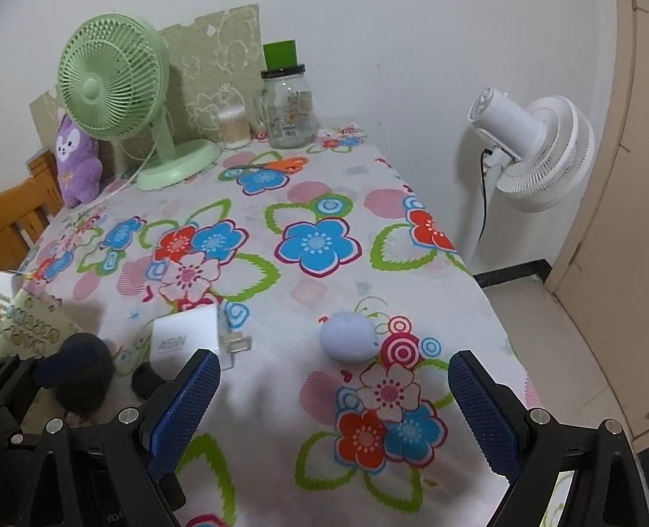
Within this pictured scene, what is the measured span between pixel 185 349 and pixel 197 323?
0.072 ft

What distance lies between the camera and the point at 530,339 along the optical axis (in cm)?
90.1

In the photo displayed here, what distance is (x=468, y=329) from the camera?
19.6cm

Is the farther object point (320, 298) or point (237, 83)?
point (237, 83)

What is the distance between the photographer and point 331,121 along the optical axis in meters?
0.561

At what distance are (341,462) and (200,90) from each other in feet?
2.082

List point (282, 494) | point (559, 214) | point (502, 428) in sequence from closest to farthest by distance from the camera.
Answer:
point (502, 428), point (282, 494), point (559, 214)

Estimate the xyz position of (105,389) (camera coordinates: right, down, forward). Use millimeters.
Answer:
(-180, 100, 177)

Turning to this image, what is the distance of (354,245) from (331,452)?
0.595 ft

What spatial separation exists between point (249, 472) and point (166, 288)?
18.7 centimetres

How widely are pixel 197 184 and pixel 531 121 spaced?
62.5 cm

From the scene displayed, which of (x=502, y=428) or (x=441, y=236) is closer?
(x=502, y=428)

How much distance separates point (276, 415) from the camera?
167mm

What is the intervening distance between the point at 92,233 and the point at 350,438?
0.464 metres

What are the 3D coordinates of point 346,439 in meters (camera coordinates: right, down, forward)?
(0.012, 0.103, 0.151)

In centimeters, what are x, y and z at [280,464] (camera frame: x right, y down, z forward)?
(-2.7, 11.6, 14.3)

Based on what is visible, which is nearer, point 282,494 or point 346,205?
point 282,494

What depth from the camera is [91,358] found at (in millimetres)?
176

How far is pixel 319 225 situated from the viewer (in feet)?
0.998

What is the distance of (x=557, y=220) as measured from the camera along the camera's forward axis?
0.879m

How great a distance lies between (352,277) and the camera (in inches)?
9.69

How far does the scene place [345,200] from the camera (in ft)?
1.096

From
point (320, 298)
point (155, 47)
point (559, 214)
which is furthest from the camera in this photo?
point (559, 214)
